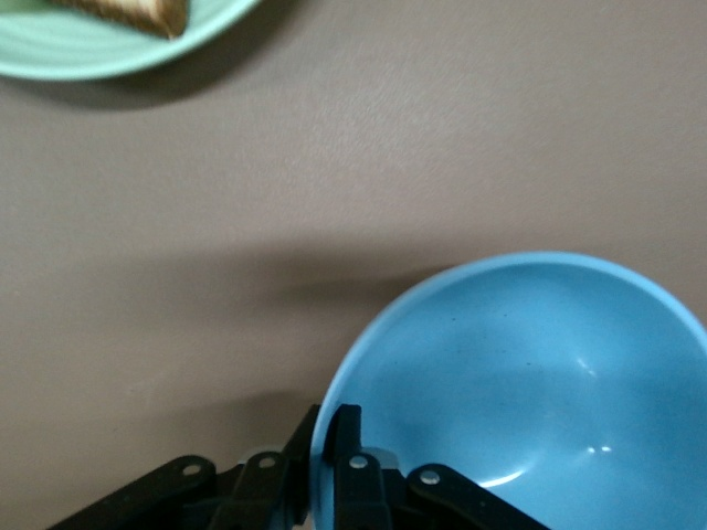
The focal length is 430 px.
distance camera the surface at x=83, y=175
Answer in a sentence.
=> From the look of it, the surface at x=83, y=175 is 6.5 inches from the camera.
depth from camera for the surface at x=198, y=360
Answer in a sentence.
=> Measured from the camera, the surface at x=198, y=360 is 7.0 inches away.
i need the depth for the surface at x=481, y=202
Answer in a sentence.
=> The distance between the camera and the surface at x=481, y=202 comes out to 6.6 inches.
What distance separates the surface at x=530, y=83 from the camera? Answer in a sentence.
=> The camera depth at the surface at x=530, y=83 is 6.4 inches.
How far away from the viewer does the surface at x=177, y=274 sit? Answer in a sentence.
=> The estimated depth of the surface at x=177, y=274 from the camera is 6.8 inches.
Where along the depth axis is the surface at x=513, y=165, counting from the camera? Answer in a sentence.
=> The surface at x=513, y=165 is at a depth of 6.5 inches.
